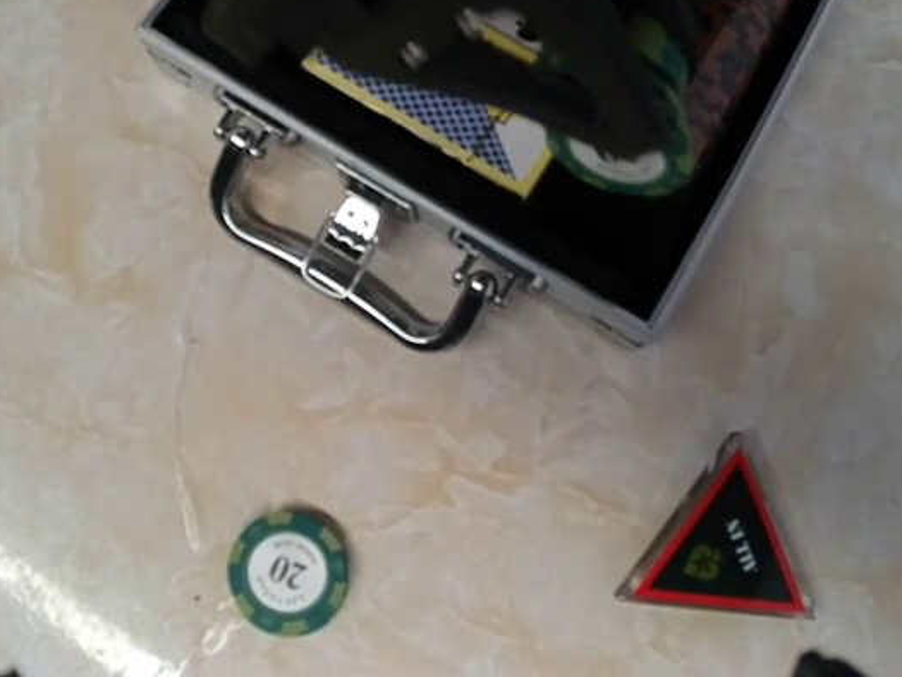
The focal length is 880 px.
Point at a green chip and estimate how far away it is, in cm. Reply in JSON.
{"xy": [289, 561], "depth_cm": 27.9}
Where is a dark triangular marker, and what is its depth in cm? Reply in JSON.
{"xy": [720, 557], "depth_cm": 27.1}
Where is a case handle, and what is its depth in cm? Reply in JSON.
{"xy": [289, 248], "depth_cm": 30.0}
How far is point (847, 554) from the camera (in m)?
0.279
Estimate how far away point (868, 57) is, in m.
0.319
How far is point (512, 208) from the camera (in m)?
0.281
